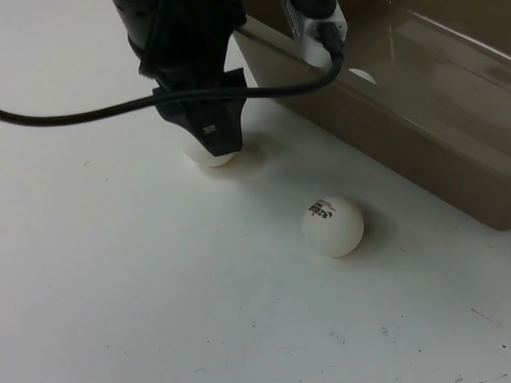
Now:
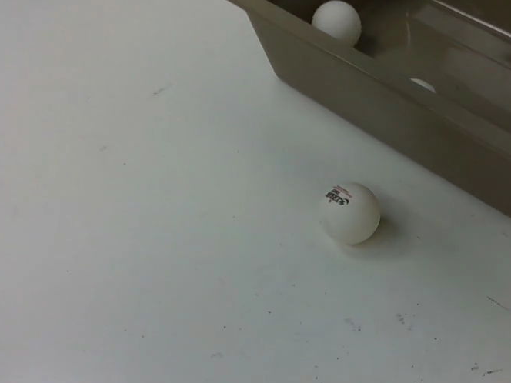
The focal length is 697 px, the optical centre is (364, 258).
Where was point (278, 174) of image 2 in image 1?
[263, 187]
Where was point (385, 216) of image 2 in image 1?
[368, 229]
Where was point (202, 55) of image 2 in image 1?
hidden
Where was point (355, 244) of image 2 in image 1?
[339, 256]
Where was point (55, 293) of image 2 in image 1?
[37, 309]
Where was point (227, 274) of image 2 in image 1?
[211, 288]
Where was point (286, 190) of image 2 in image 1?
[270, 203]
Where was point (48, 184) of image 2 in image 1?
[31, 200]
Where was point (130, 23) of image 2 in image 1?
[114, 38]
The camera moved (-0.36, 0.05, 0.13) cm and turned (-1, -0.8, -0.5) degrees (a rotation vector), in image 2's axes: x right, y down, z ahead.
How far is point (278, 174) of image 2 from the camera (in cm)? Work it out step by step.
Match in image 1: (263, 187)
Lens distortion: small
Corrected for the turn = (263, 187) rotated by (1, 0.8, 0.5) degrees = (273, 174)
Shift in x = 273 - 278 = -5 px, too small to triangulate
Estimated depth: about 50.0 cm
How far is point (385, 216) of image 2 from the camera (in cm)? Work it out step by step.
Match in image 1: (368, 229)
Lens distortion: small
Corrected for the turn = (368, 229) rotated by (1, 0.8, 0.5) degrees = (378, 217)
Shift in x = 378 - 385 = -7 px, too small to triangulate
Estimated depth: about 47.7 cm
